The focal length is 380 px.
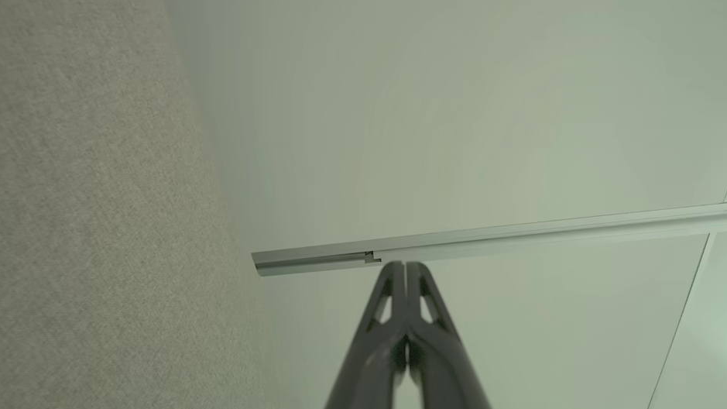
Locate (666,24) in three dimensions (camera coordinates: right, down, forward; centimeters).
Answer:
(51.0, -30.9, 59.5)

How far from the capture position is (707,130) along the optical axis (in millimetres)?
661

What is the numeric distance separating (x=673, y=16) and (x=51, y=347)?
0.867 meters

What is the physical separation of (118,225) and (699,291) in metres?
1.170

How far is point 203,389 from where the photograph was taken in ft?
0.956

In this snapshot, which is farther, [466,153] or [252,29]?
[466,153]

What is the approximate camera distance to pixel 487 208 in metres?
0.761

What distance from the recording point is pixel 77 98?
23.1cm

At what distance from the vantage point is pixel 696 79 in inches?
24.58

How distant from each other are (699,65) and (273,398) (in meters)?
0.872

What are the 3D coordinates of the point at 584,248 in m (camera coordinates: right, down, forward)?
(0.503, 0.096, 0.794)

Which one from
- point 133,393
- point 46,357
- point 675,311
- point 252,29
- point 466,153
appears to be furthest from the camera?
point 675,311

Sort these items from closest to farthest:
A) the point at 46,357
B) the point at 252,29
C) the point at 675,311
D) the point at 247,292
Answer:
1. the point at 46,357
2. the point at 247,292
3. the point at 252,29
4. the point at 675,311

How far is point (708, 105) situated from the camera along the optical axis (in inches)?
25.25

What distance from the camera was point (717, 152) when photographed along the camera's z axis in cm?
67.9

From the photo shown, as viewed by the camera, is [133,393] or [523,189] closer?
[133,393]

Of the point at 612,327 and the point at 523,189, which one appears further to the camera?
the point at 612,327

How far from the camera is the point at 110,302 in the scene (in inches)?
8.68

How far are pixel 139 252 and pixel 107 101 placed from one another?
0.309 ft

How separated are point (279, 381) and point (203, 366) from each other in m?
0.202

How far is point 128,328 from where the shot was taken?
0.230 meters

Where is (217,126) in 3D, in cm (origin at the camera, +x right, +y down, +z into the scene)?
(-24.4, -13.0, 69.6)

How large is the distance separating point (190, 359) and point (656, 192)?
2.875 feet
